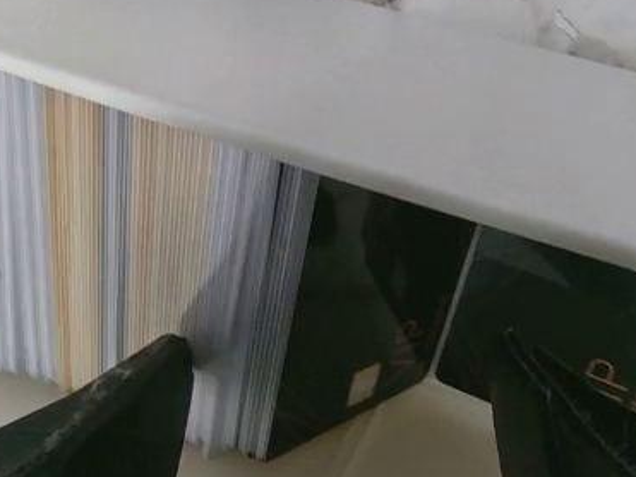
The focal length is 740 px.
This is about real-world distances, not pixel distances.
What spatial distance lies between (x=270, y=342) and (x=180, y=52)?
0.058 m

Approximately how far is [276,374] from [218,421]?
19mm

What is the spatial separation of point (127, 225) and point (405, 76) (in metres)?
0.059

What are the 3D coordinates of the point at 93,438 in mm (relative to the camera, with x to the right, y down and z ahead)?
(-28, 25, 96)

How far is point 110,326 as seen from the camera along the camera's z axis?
0.518 feet

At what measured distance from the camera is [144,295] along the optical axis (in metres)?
0.149

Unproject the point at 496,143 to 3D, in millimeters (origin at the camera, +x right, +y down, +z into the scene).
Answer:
(24, -13, 100)

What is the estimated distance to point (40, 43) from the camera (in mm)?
106

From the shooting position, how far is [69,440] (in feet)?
0.302

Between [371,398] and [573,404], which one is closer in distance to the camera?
[573,404]

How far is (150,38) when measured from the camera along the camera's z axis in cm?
11.6

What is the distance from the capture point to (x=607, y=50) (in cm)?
14.6

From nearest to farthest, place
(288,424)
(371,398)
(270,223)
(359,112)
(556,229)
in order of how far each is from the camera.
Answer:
1. (556,229)
2. (359,112)
3. (270,223)
4. (288,424)
5. (371,398)

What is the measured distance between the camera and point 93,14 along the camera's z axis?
0.402ft

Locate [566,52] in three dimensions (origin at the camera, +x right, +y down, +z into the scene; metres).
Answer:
(0.051, -0.038, 0.149)

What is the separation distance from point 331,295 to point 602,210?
0.069 m

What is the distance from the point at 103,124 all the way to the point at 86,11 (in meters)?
0.019

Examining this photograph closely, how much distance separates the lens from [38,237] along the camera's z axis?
0.153 meters

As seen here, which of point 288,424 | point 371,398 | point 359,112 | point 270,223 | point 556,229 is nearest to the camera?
point 556,229

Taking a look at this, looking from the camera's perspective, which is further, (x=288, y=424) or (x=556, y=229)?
(x=288, y=424)

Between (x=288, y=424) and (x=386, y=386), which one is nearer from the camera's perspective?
(x=288, y=424)

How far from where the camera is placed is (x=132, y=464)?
0.110 meters

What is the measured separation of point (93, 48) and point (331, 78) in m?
0.034
